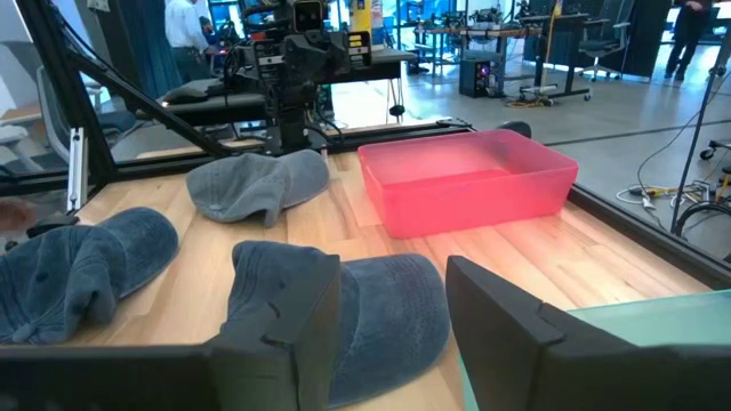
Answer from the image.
If the gripper were to line up with the blue hat at [77, 268], would it shift left or right?
Answer: Left.
would 30 centimetres of forward travel leave the gripper short of the blue hat at [77, 268]
Answer: No.
